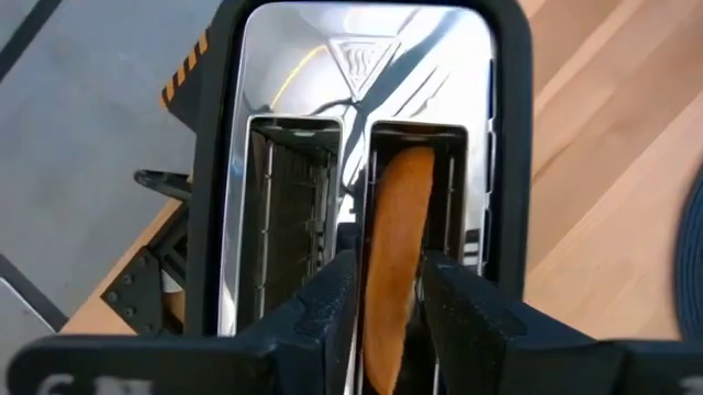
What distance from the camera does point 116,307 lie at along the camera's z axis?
0.299m

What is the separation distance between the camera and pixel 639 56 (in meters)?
0.297

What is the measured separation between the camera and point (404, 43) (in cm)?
13.9

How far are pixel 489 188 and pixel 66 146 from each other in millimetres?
1603

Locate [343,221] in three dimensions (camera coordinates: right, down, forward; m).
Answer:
(-0.004, 0.008, 0.140)

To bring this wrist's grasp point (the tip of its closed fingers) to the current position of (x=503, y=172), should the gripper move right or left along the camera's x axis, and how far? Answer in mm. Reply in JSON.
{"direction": "right", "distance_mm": 47}

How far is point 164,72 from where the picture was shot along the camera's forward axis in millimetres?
1249

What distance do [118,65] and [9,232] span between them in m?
0.739

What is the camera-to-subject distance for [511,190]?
13.6cm

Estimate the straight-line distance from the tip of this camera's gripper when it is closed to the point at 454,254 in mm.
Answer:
42

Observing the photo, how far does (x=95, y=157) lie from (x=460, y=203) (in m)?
1.505

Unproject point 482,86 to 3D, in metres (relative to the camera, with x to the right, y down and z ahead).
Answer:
(0.049, -0.044, 0.135)

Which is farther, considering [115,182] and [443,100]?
[115,182]

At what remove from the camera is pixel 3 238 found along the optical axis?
1.302 meters

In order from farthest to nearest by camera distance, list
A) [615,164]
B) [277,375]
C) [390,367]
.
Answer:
[615,164] > [390,367] > [277,375]

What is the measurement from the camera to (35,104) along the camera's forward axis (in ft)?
4.253

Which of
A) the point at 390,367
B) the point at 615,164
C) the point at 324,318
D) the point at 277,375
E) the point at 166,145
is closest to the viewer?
the point at 277,375

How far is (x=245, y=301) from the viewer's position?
0.145 metres

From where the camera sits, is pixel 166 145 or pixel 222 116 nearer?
pixel 222 116

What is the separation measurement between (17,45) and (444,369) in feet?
6.123

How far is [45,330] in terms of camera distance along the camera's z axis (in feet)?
4.177

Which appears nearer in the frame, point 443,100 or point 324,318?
point 324,318

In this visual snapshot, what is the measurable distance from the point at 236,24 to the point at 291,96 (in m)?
0.043

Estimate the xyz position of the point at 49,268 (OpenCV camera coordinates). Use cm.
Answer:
(-111.1, 24.5, 128.2)

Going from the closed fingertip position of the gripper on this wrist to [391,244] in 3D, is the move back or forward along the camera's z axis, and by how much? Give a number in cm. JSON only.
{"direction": "forward", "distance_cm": 2.1}

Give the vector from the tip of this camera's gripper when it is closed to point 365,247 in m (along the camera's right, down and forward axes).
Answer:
(-0.006, -0.001, 0.031)

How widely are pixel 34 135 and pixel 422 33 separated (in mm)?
1681
